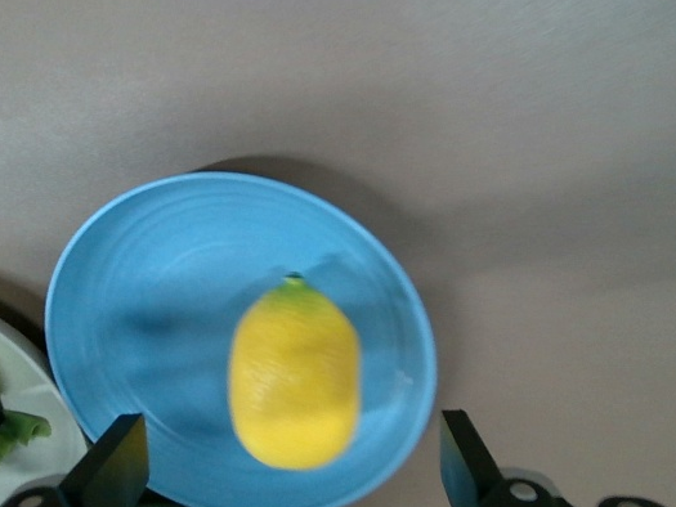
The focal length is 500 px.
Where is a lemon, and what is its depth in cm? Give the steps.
Location: (294, 396)
Opposite edges: (294, 274), (294, 469)
Span in pixels = 469 - 274 = 195 px
Real span ≈ 8.7 cm
Depth = focal length * real span / span in pixels = 500 * 8.7 / 195 = 22.3 cm
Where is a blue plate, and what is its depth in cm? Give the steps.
Location: (153, 283)
Opposite edges: (91, 217), (392, 473)
Span in pixels = sqrt((392 - 91)^2 + (473 - 217)^2) = 395 px
Real span ≈ 19.8 cm
Depth = focal length * real span / span in pixels = 500 * 19.8 / 395 = 25.1 cm
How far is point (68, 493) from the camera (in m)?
0.112
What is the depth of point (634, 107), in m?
0.218
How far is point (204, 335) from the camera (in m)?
0.281
